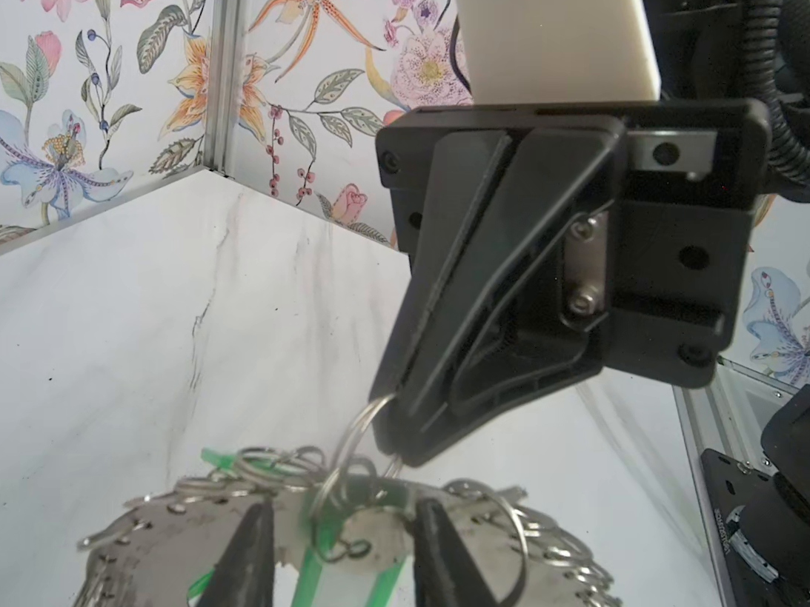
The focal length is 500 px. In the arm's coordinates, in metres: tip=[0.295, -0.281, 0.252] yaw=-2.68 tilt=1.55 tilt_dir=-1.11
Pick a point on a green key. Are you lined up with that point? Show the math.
Green key: pixel (338, 601)
Going straight down, the gripper lands at: (328, 573)
Offset right in the image ≈ 0.004 m
Offset up in the image ≈ 0.001 m
Image right, in the arm's axes = (cos(yaw), sin(yaw)) = (cos(-2.68), sin(-2.68)) = (-0.895, -0.445)
Image up, in the arm's axes = (-sin(yaw), cos(yaw)) = (0.445, -0.895)
Move = offset right × image right + offset up × image up = 0.004 × (-0.895, -0.445) + 0.001 × (0.445, -0.895) = (-0.003, -0.003) m
Target = tip + move = (0.295, -0.281) + (-0.003, -0.003) = (0.292, -0.284) m
Distance to move = √((-0.003)² + (-0.003)²) = 0.004 m
Lined up (within 0.02 m)? 0.004 < 0.02, so yes
